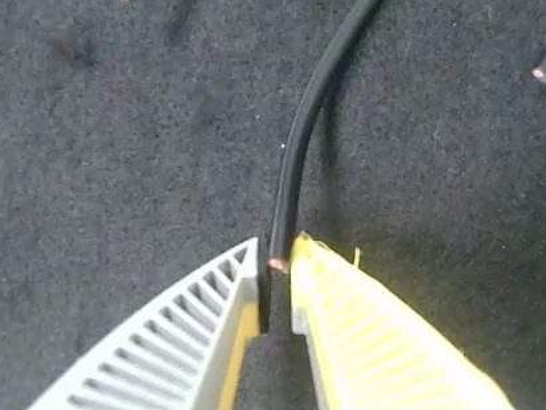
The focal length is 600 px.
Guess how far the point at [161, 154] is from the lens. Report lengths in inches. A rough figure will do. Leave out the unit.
6
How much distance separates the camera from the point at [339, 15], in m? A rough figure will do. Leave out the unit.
0.14
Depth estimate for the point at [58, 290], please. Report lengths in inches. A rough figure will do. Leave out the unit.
6
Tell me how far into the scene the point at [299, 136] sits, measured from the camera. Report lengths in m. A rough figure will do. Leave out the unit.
0.14
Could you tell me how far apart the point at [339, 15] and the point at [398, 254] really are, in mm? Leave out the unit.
60
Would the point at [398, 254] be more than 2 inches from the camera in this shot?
Yes.
